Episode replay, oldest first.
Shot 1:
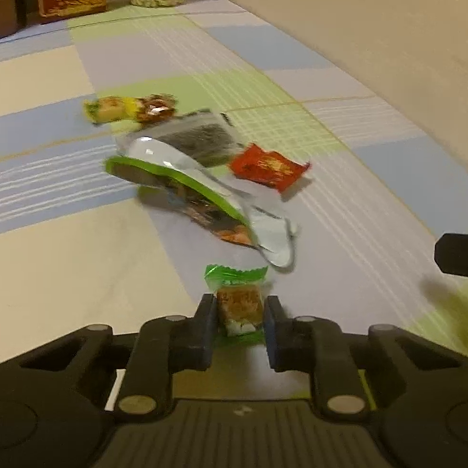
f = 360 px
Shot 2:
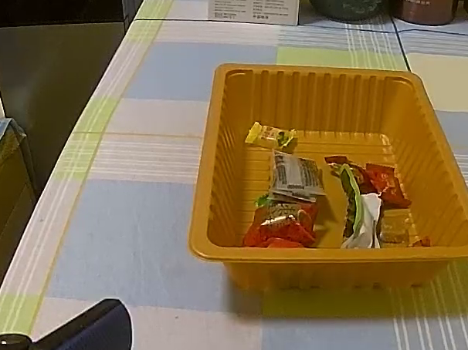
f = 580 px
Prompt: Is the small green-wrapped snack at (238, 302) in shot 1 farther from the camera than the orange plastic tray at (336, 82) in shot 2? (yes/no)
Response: No

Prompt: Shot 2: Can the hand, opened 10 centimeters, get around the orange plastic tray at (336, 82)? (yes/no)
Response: No

